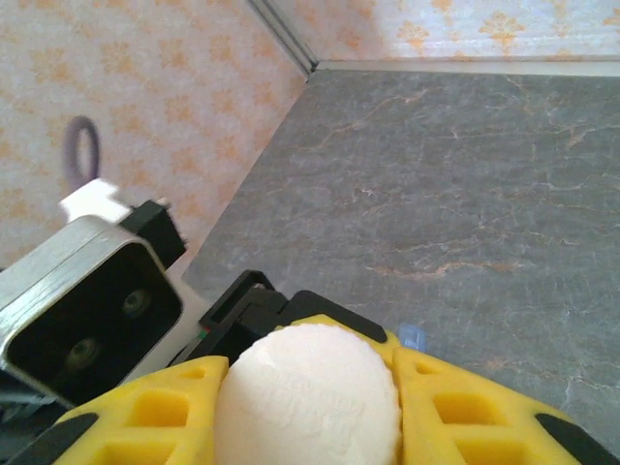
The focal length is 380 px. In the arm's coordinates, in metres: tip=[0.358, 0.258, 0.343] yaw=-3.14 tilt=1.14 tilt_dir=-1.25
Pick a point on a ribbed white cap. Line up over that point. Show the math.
Ribbed white cap: pixel (308, 397)
Going straight down, the gripper lands at: (315, 371)
Offset right in the image ≈ 0.007 m
Offset up in the image ≈ -0.009 m
Image right, in the arm's axes = (cos(yaw), sin(yaw)) = (cos(-3.14), sin(-3.14)) = (-1.000, -0.002)
Image up, in the arm's axes = (-sin(yaw), cos(yaw)) = (0.002, -1.000)
Move = offset right × image right + offset up × image up = 0.007 × (-1.000, -0.002) + (-0.009) × (0.002, -1.000) = (-0.007, 0.009) m
New position = tip + move = (0.358, 0.258) + (-0.007, 0.009) = (0.351, 0.267) m
Length of the move = √((-0.007)² + 0.009²) = 0.011 m
Already lined up (within 0.02 m)? 0.011 < 0.02, so yes
